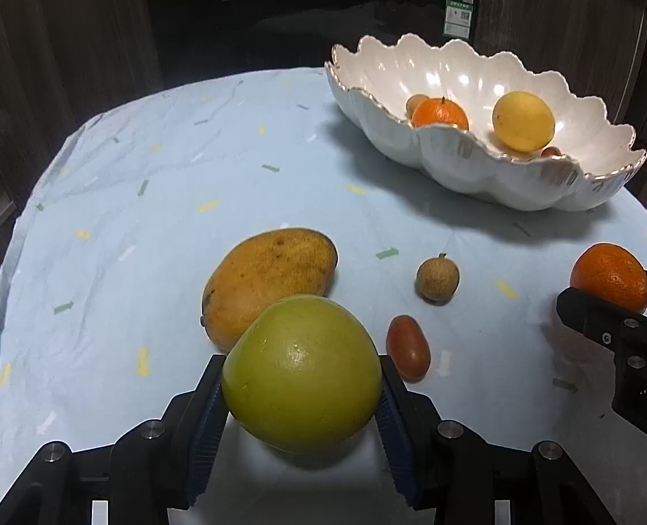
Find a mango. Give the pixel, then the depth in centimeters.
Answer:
[268,280], 13.9 centimeters

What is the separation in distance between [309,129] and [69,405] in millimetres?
274

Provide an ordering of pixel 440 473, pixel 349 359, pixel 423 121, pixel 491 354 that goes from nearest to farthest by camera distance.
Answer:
pixel 440 473
pixel 349 359
pixel 491 354
pixel 423 121

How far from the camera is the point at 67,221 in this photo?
20.8 centimetres

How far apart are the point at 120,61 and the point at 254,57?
0.268 m

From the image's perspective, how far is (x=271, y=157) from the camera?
0.864ft

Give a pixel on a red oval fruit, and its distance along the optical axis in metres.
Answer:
(409, 347), 0.142 metres

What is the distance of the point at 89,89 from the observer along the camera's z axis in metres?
0.464

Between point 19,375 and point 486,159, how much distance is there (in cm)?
27.7

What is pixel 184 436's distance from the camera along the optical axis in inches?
2.71

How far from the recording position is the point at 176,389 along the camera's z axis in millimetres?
136

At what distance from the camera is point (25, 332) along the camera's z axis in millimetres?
146

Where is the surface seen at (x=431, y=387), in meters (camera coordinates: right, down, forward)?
(0.048, 0.054, 0.141)

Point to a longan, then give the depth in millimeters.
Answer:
(437, 278), 164 millimeters

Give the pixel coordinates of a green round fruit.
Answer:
[302,374]

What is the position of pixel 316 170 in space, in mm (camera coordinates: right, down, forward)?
(-5, -68, 252)

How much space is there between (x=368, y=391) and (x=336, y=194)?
6.44 inches

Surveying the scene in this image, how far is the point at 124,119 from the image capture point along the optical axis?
32.7 cm

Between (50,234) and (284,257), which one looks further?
(50,234)

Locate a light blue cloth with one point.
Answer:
(191, 183)

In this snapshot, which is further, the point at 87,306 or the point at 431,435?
the point at 87,306

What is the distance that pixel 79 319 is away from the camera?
0.156 m
